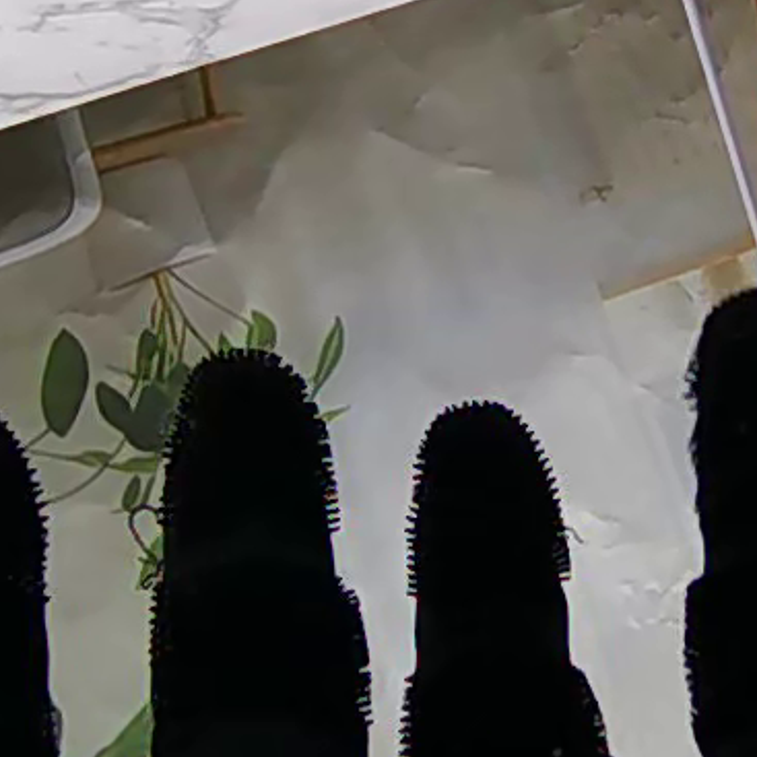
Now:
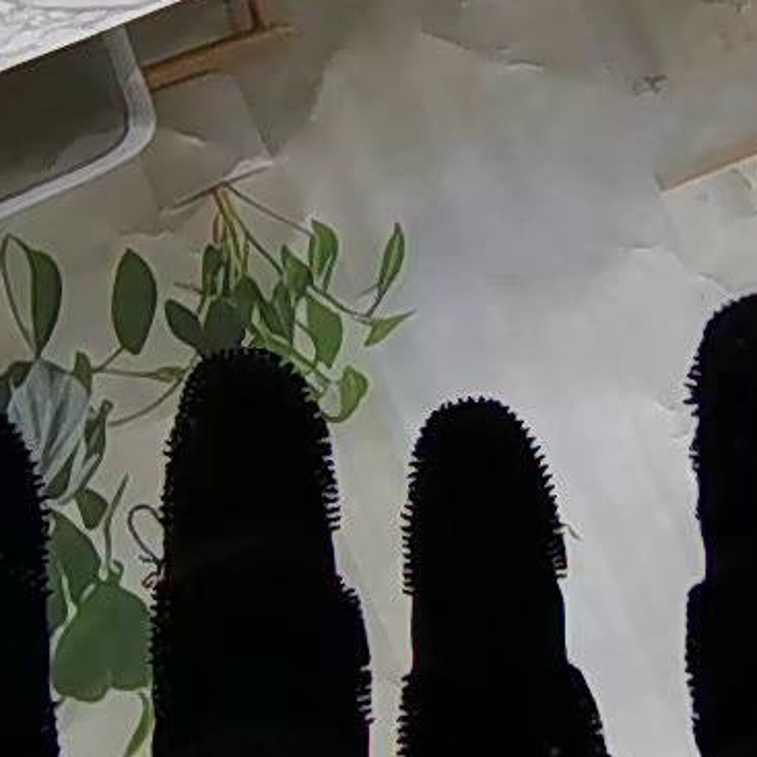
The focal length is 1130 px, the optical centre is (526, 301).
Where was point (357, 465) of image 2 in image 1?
hidden
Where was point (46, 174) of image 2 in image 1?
out of view
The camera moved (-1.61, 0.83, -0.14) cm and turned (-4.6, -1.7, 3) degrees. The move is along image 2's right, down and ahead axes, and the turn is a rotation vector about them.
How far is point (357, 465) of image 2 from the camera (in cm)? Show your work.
Same point in image 1: hidden, so can't triangulate
Estimated depth ≈ 67.4 cm
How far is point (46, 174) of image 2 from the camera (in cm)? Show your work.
Same point in image 1: out of view, so can't triangulate
Estimated depth ≈ 67.2 cm
